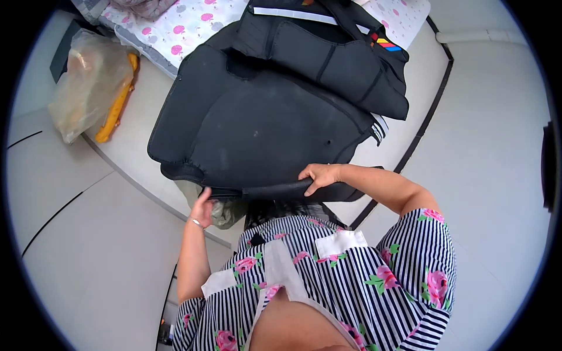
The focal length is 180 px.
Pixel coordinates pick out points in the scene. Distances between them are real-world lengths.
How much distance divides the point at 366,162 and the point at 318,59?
4.628 ft

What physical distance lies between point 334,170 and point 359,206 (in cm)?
168.6

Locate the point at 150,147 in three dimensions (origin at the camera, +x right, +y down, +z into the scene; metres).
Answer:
(-0.410, -0.059, 0.450)

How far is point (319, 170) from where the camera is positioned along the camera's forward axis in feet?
1.544

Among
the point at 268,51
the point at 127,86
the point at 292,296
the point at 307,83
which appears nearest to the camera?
the point at 292,296

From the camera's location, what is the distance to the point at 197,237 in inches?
16.25

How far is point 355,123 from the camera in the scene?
0.760m

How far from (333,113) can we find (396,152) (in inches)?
51.17

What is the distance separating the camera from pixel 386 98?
66.5 cm

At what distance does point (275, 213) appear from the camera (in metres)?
0.720

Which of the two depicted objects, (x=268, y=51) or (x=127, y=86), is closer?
(x=268, y=51)

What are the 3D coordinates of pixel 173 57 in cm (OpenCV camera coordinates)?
(-46.5, -46.6, 56.4)

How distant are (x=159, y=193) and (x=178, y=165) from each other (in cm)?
111.9

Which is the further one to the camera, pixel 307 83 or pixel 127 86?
pixel 127 86

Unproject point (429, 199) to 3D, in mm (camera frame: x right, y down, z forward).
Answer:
(298, 67, 265)

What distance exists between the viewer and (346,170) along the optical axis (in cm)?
43.2

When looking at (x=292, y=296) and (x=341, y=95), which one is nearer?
(x=292, y=296)

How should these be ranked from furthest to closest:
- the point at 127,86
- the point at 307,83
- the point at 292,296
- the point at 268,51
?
1. the point at 127,86
2. the point at 307,83
3. the point at 268,51
4. the point at 292,296

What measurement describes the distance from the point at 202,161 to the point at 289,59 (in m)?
0.483

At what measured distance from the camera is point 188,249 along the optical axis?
14.70 inches

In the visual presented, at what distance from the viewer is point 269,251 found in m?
0.296

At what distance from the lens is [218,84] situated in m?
0.571

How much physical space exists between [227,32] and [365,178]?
713mm
